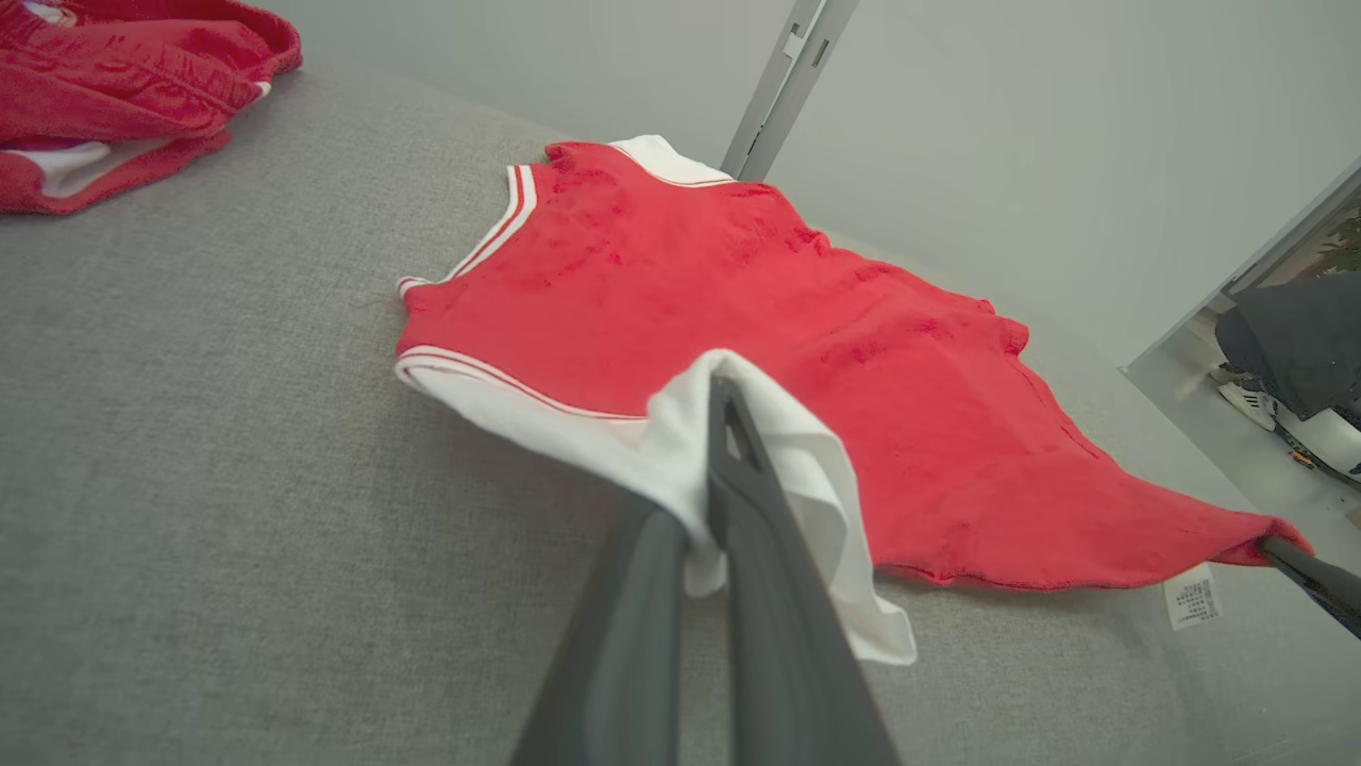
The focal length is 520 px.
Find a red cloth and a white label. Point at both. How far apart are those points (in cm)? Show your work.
Red cloth: pixel (130, 72), depth: about 18.9 cm
White label: pixel (1188, 592), depth: about 25.1 cm
Offset in the image plane: about 52.9 cm
Depth offset = 25.1 - 18.9 = 6.2 cm
Total distance = sqrt(offset in the image plane^2 + depth offset^2) = sqrt(52.9^2 + 6.2^2) = 53.3 cm
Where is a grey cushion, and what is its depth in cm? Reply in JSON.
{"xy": [295, 556], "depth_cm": 14.3}
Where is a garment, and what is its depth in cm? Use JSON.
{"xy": [650, 262], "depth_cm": 29.6}
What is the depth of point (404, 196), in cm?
26.2
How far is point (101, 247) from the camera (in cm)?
17.5
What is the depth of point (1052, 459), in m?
0.31
